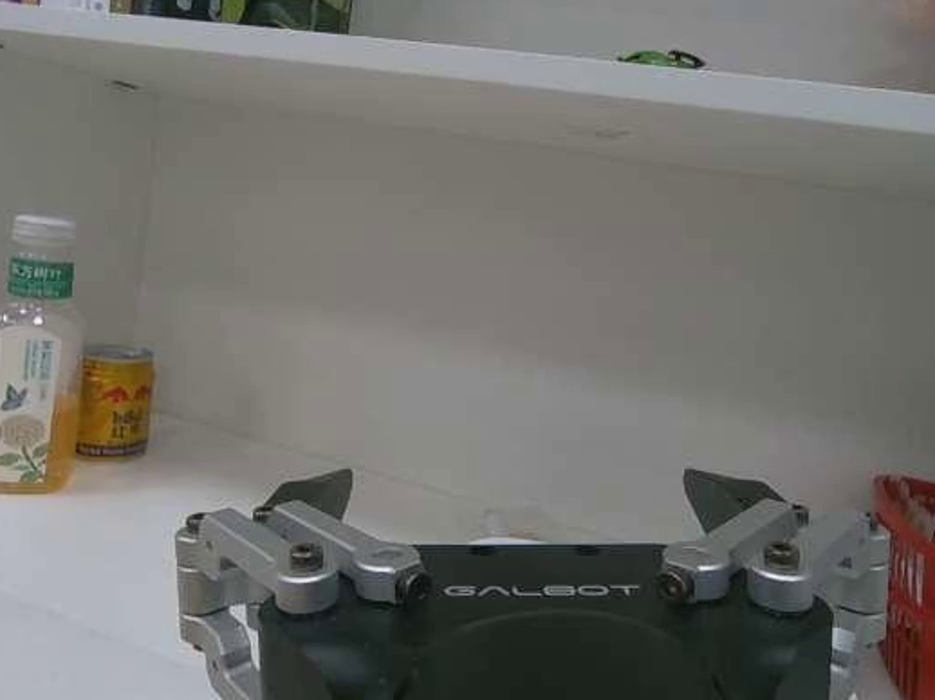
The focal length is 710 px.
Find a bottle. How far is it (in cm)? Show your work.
Position in the image: (29, 356)
Edge pixels: (21, 494), (50, 217)
Span in pixels = sqrt((50 - 21)**2 + (494 - 217)**2) = 279 px
Physical span ~ 20.4 cm
Distance from the camera = focal length * physical span / span in pixels = 710 * 20.4 / 279 = 51.9 cm
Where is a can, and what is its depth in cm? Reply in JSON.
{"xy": [116, 403], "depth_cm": 59.0}
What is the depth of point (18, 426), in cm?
50.9
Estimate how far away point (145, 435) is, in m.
0.62
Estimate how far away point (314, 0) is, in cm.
52.5
